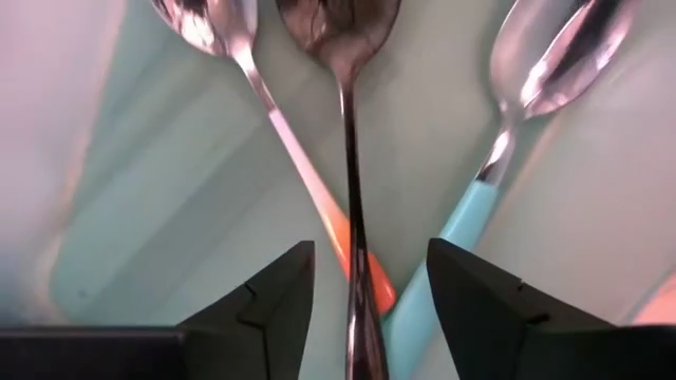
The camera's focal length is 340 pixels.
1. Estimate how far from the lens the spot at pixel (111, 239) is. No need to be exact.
0.15 m
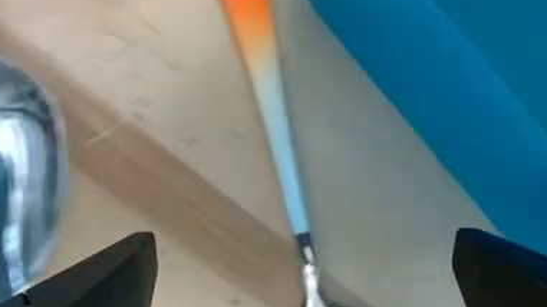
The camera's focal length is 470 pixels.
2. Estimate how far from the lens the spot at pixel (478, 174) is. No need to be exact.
0.13 m
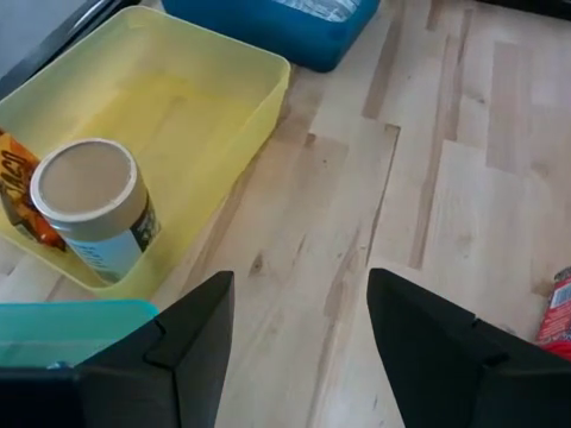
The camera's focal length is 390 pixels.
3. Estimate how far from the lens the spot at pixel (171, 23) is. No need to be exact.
0.38 m
